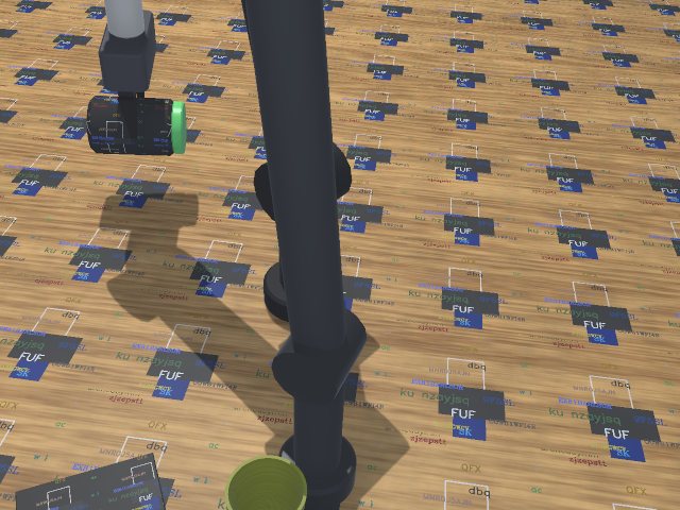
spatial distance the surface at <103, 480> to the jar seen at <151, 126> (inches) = 20.7
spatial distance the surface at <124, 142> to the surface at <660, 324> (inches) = 30.6
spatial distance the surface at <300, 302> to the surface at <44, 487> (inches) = 12.0
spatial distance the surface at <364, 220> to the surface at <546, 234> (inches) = 11.0
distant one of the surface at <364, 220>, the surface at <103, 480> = surface at <364, 220>
